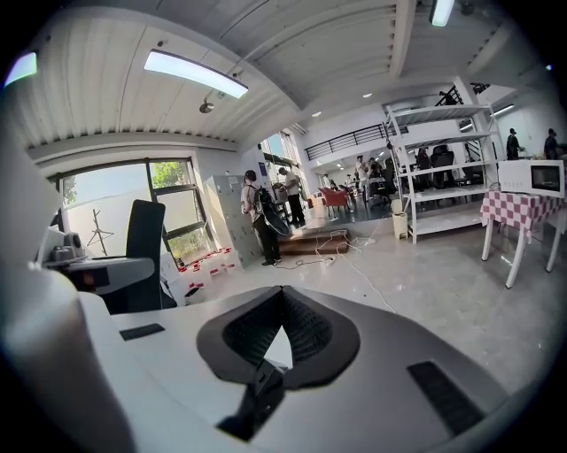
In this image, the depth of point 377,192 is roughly 2.68 meters.
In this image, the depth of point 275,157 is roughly 4.83 meters.
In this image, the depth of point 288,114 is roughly 2.25 meters.
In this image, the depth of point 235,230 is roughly 2.37 meters.
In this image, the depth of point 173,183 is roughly 2.12 meters.
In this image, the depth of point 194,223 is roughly 2.40 meters.
